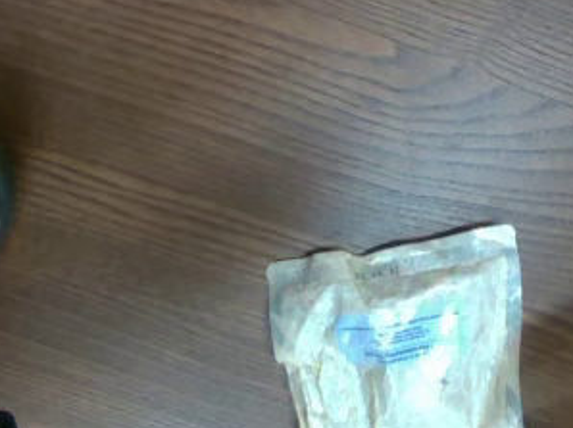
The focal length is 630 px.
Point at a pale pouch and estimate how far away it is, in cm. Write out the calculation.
Pixel: (397, 319)
Opposite edges: (300, 422), (520, 399)
Apparent size = √((520 − 300)² + (422 − 399)²) = 221 px
True size ≈ 13.7 cm
Distance from the camera = focal length × true size / apparent size = 630 × 13.7 / 221 = 39.1 cm
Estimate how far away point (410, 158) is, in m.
0.38
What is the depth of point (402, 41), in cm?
36.6
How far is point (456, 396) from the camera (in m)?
0.37
